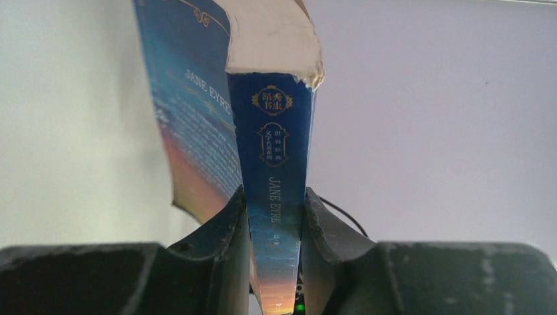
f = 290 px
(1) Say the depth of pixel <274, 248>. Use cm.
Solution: 14.4
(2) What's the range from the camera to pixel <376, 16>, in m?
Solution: 0.647
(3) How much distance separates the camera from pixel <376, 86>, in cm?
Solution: 67.2
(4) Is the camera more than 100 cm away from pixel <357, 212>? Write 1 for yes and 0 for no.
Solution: 0
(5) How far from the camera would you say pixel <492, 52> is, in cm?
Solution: 62.8
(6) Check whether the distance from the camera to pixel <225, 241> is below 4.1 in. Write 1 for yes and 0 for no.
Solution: 1
